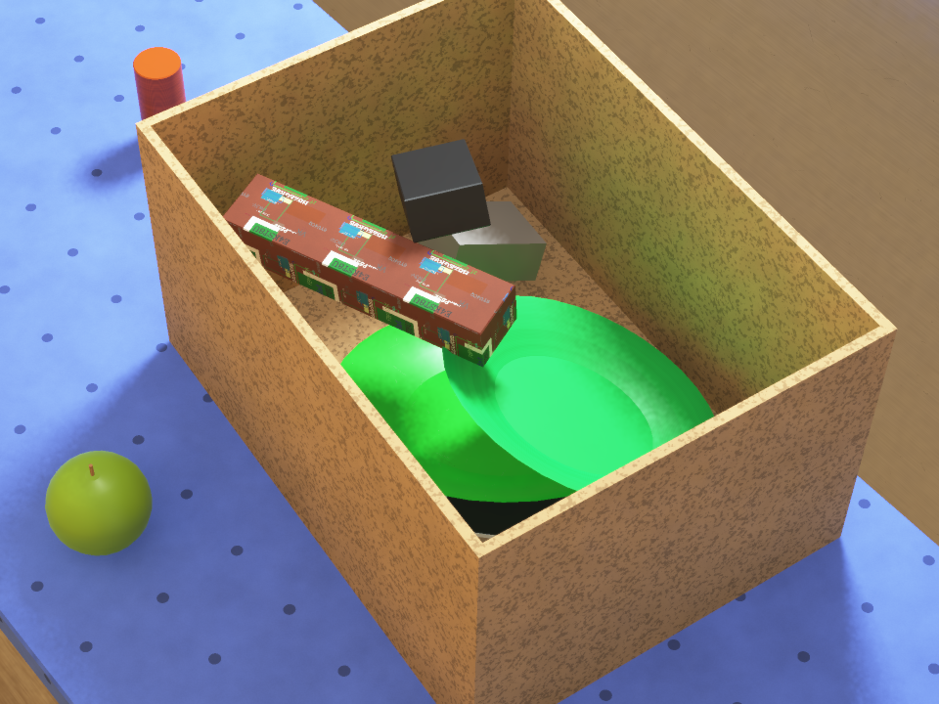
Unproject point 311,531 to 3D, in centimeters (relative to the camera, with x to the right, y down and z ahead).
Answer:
(-10.7, 12.1, 138.3)

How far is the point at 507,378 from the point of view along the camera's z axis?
134.2cm

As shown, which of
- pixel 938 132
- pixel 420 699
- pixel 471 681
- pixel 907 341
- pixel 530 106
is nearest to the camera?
pixel 471 681

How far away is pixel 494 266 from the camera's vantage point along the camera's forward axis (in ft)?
4.882

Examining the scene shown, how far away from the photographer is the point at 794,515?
1.321 meters

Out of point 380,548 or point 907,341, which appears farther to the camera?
point 907,341

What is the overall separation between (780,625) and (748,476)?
5.96 inches

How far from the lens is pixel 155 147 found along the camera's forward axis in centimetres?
130.8

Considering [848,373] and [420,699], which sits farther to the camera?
[420,699]

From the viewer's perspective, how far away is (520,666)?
123.7cm

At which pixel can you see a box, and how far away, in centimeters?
(374, 270), 131.0 centimeters

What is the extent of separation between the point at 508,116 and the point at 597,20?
403 mm

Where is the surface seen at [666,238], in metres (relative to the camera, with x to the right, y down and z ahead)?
(0.135, -0.078, 1.404)

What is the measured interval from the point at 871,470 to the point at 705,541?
683mm

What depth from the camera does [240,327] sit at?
1.317 metres

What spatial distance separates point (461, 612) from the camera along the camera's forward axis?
118.0cm

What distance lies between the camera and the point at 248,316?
4.231 ft

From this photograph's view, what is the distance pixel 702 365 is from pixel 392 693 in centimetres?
32.6
